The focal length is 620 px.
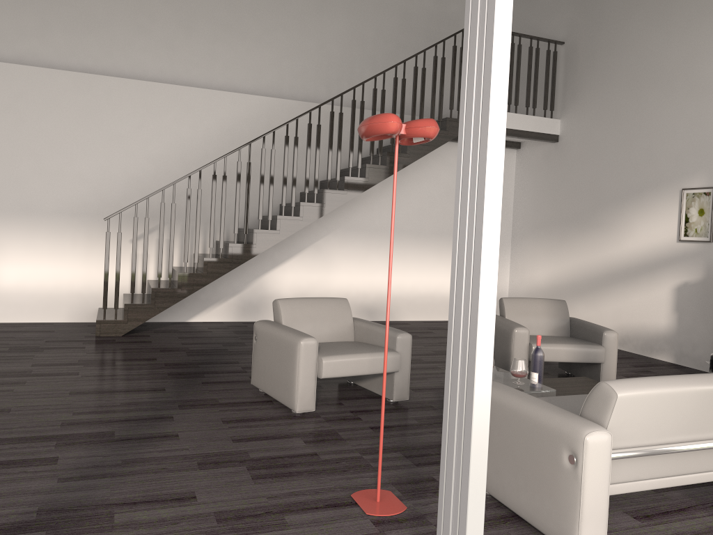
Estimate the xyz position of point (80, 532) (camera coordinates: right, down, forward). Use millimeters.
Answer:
(-1111, 1162, 2482)

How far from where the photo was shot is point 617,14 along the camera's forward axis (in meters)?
7.79

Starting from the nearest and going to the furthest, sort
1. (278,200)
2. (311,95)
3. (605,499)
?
(605,499) → (278,200) → (311,95)

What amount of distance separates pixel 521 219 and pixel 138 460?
7381 millimetres

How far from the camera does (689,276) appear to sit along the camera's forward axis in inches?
262

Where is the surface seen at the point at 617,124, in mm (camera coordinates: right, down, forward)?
(3264, -1492, 7723)

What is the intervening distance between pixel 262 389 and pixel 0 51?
20.4 ft

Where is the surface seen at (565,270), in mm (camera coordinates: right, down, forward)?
(2880, 372, 8494)

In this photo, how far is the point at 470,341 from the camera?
168 cm

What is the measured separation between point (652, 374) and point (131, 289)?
550 cm

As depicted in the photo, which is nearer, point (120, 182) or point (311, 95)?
point (120, 182)

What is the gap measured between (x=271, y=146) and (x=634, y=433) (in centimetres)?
648

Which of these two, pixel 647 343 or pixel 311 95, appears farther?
pixel 311 95

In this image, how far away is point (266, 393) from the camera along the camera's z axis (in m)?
4.57

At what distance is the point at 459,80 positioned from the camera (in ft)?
26.7

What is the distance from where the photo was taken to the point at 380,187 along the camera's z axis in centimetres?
885

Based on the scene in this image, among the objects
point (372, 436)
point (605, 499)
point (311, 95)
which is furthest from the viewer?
point (311, 95)

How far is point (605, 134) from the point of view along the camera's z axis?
7.90m

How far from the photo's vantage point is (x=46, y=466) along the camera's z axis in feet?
10.2

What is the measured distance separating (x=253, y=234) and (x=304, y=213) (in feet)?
2.19

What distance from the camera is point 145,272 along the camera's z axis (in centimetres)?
679

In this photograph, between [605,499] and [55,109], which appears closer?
[605,499]

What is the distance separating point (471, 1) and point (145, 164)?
6.64 metres
